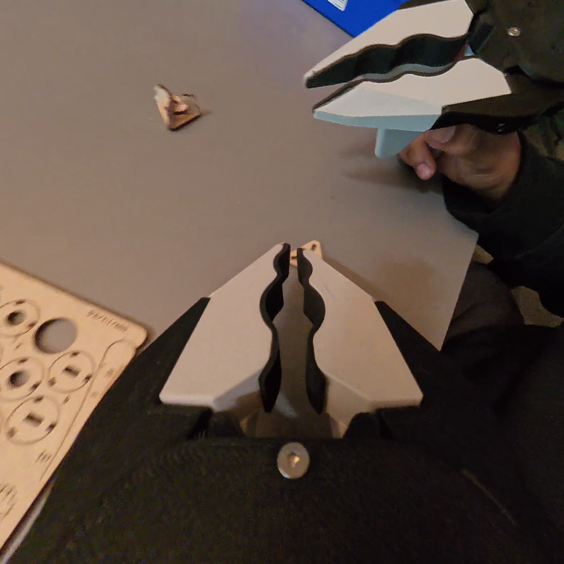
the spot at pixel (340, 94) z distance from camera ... 5 in.
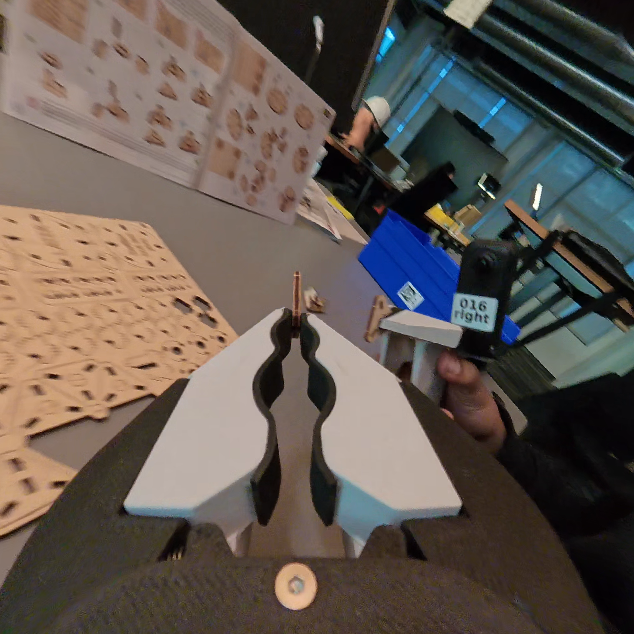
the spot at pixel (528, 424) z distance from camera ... 91 in.
